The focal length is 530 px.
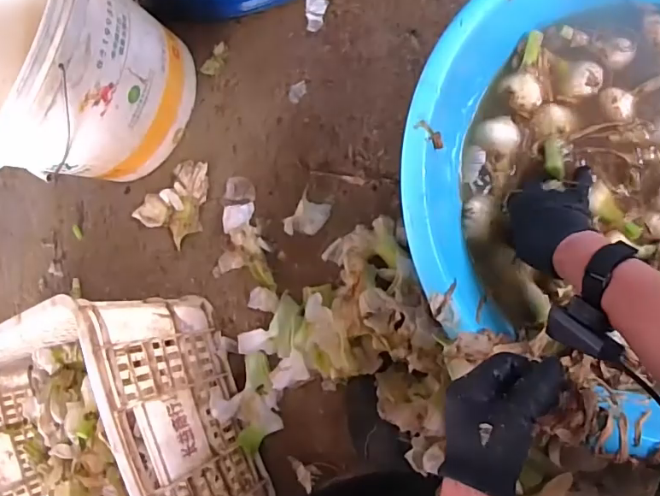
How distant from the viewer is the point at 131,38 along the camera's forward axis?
2.056 feet

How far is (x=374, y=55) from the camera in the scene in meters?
0.704

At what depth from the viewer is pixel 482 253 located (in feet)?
1.782

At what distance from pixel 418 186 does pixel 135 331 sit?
36.9cm

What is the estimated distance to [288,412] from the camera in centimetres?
73.4

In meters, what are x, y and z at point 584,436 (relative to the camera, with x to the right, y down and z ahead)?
(0.216, 0.170, 0.403)

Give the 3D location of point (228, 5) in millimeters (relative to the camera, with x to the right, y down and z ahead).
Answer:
(-185, -375, 774)

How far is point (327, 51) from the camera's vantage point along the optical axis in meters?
0.730

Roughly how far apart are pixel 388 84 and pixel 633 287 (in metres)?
0.452

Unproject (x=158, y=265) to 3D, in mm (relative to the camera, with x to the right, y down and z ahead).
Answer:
(-275, 26, 805)

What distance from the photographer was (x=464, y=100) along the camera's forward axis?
53.0 centimetres

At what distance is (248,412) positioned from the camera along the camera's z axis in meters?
0.716

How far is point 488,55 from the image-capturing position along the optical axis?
20.63 inches

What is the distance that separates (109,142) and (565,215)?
0.582 metres

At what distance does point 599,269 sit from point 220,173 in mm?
559

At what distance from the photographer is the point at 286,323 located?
70.8 centimetres

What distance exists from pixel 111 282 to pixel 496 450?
73.1 centimetres
